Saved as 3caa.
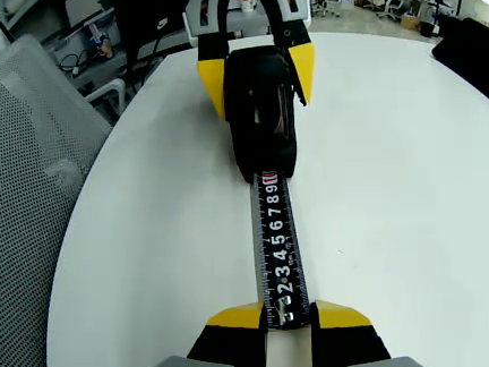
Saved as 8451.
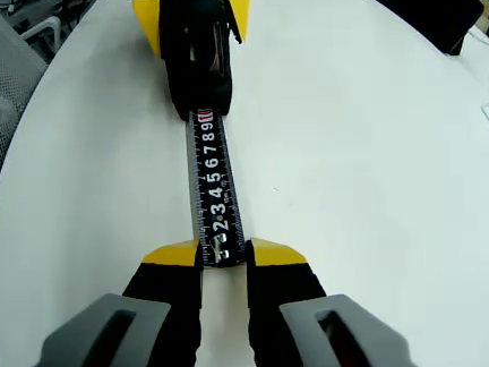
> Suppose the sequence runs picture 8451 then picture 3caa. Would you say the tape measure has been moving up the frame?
No
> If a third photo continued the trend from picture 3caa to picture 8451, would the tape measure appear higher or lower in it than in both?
Higher
